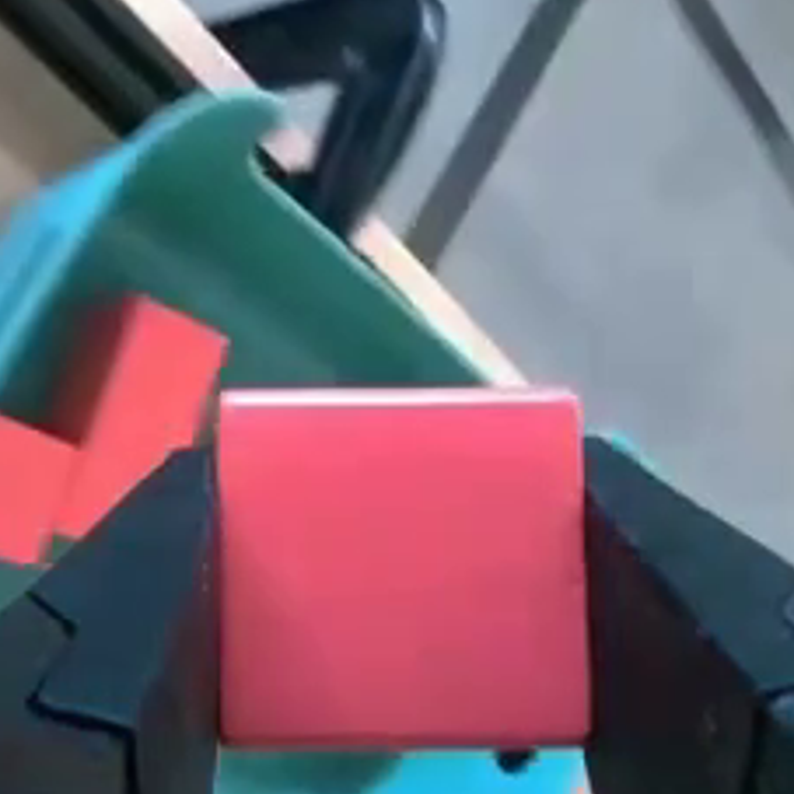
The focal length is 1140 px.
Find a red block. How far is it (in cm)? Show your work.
Location: (400, 491)
Edges: (403, 390), (403, 746)
Size in the image = 746 - 390 = 356 px
True size: about 2.8 cm
Depth = focal length * true size / size in the image = 1140 * 2.8 / 356 = 9.0 cm
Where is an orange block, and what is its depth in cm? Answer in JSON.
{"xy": [152, 355], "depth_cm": 28.1}
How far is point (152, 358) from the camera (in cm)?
28.1
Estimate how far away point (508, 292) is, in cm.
135.0
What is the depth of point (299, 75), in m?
0.35
